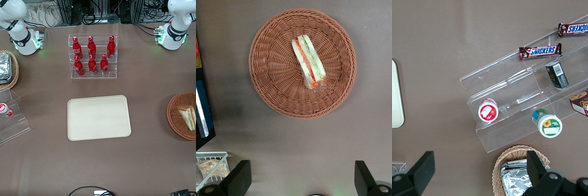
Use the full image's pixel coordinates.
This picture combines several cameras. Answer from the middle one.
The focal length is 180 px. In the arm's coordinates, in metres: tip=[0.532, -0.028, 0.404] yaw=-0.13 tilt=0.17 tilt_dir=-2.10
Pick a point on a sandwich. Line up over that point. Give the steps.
Sandwich: pixel (309, 62)
Going straight down, the gripper lands at: (320, 84)
Error right in the image: about -0.023 m
Error up in the image: about 0.067 m
Image right, in the arm's axes = (cos(yaw), sin(yaw)) = (cos(-0.13), sin(-0.13)) = (0.992, -0.130)
Image up, in the arm's axes = (-sin(yaw), cos(yaw)) = (0.130, 0.992)
Move = error right * image right + error up * image up = -0.023 * (0.992, -0.130) + 0.067 * (0.130, 0.992) = (-0.014, 0.069) m
Target = tip + move = (0.532, -0.028) + (-0.014, 0.069) = (0.518, 0.041) m
Distance to move = sqrt((-0.014)^2 + 0.069^2) = 0.070 m
Lined up before the move (within 0.02 m)? 0.070 >= 0.02, so no
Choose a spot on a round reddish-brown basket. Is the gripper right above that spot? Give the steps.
Round reddish-brown basket: pixel (270, 71)
Going straight down, the gripper lands at: (320, 84)
Error right in the image: about -0.149 m
Error up in the image: about 0.034 m
Image right, in the arm's axes = (cos(yaw), sin(yaw)) = (cos(-0.13), sin(-0.13)) = (0.992, -0.130)
Image up, in the arm's axes = (-sin(yaw), cos(yaw)) = (0.130, 0.992)
Move = error right * image right + error up * image up = -0.149 * (0.992, -0.130) + 0.034 * (0.130, 0.992) = (-0.143, 0.053) m
Target = tip + move = (0.532, -0.028) + (-0.143, 0.053) = (0.389, 0.025) m
Distance to move = sqrt((-0.143)^2 + 0.053^2) = 0.153 m
Lined up (within 0.02 m)? 0.153 >= 0.02, so no
